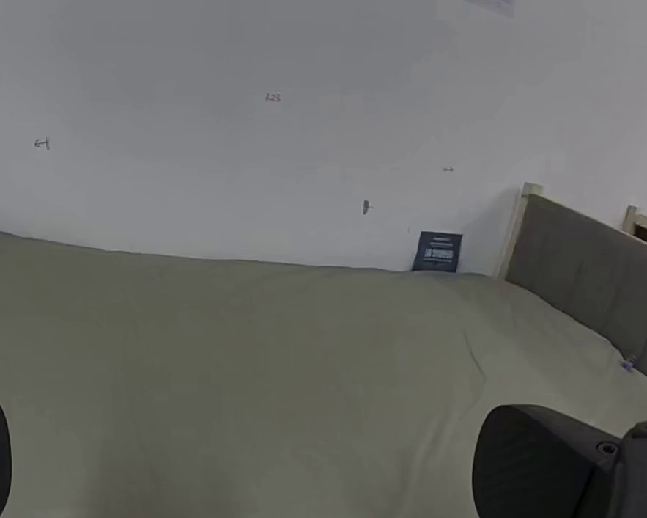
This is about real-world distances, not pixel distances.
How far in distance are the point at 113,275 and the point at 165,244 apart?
271mm

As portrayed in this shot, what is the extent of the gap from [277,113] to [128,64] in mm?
434

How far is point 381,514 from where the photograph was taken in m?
0.481

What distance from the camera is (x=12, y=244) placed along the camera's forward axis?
881 mm

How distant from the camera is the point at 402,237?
1373mm

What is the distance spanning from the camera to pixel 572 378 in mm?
842

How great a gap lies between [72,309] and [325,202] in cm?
77.5

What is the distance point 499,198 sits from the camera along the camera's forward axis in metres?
1.431

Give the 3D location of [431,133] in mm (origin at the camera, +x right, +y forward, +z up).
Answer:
(353, 1260, 387)

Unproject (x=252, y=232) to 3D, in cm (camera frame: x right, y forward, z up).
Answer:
(-20.9, 121.5, 7.6)

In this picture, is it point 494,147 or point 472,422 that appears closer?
point 472,422

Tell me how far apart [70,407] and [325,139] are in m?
0.951

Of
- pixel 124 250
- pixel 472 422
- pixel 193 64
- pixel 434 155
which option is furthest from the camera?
pixel 434 155

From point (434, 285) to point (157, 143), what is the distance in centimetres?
90.9

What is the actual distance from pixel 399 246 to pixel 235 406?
902 millimetres

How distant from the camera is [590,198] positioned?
1.588 metres

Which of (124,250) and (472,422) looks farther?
(124,250)

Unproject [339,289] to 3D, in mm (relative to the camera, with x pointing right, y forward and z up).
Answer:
(44, 1106, -81)

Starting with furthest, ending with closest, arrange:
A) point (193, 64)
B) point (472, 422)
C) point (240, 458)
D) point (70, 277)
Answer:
point (193, 64) → point (70, 277) → point (472, 422) → point (240, 458)

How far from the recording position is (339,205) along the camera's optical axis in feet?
4.141

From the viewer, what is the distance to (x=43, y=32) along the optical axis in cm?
81.9

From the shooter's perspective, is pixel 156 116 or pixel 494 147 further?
pixel 494 147

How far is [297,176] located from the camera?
1.189 m
